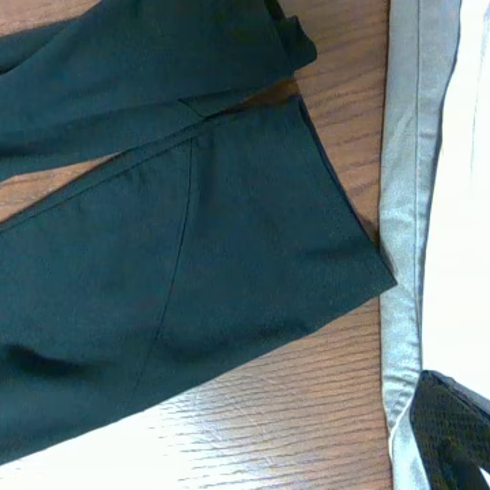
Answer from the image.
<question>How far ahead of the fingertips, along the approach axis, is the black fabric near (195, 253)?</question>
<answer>15.5 cm</answer>
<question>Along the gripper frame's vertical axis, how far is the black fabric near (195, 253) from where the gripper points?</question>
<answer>down 3.9 cm</answer>
